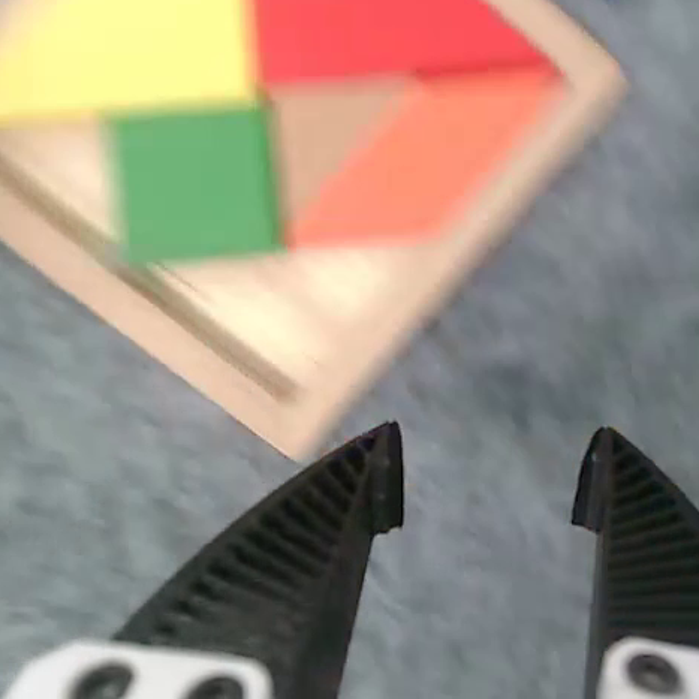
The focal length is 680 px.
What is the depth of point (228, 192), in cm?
15.4
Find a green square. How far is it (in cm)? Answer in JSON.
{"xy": [195, 171], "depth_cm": 15.3}
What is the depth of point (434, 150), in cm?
15.7
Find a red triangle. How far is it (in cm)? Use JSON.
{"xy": [322, 29], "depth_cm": 15.3}
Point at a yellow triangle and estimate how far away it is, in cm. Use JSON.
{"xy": [86, 47], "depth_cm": 15.2}
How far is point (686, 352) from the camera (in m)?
0.173
